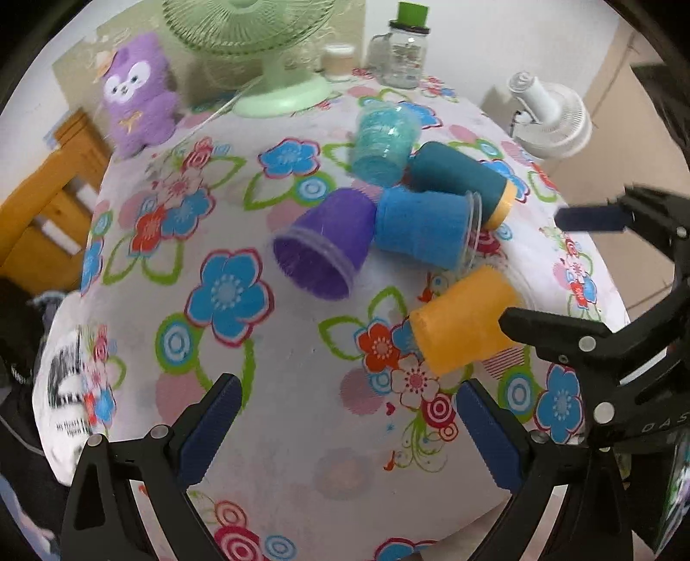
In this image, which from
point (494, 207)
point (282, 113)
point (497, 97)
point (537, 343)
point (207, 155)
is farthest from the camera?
point (497, 97)

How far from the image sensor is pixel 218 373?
19.5 cm

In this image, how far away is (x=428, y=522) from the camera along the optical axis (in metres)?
0.156

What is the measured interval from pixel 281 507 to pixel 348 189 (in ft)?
0.863

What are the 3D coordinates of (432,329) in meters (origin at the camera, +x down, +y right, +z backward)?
(0.018, 0.055, -0.166)

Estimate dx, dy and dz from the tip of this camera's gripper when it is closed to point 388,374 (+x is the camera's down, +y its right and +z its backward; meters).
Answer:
(0.024, 0.033, -0.072)

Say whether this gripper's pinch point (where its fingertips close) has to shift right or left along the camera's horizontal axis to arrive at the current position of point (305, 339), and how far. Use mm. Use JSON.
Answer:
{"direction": "left", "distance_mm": 33}

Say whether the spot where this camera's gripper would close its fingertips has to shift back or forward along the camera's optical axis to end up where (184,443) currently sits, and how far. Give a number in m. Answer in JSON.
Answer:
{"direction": "back", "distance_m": 0.068}

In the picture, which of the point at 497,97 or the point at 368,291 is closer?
the point at 368,291

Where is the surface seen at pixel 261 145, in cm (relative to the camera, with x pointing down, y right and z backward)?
(-20.4, -11.2, -29.2)

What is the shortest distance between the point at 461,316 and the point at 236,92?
492 millimetres

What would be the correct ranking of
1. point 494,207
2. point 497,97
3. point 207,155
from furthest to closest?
point 497,97 > point 207,155 > point 494,207

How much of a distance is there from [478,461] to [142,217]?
1.475 feet

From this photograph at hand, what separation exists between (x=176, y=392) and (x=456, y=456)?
0.244m

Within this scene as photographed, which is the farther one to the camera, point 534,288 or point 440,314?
point 534,288

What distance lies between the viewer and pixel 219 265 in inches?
9.02

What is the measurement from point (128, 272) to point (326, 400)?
0.256 meters

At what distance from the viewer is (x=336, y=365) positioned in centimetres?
20.3

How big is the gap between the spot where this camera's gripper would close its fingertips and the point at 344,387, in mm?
74

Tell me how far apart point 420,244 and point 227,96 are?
469 mm

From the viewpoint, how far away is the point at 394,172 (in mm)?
242

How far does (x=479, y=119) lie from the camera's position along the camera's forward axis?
0.354m

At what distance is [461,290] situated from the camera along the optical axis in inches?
6.68

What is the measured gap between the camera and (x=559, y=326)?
0.078m

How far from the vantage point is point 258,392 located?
19.2cm

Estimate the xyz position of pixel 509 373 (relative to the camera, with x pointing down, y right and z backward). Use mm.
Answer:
(66, 149, -204)

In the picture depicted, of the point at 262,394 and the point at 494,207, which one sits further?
the point at 494,207
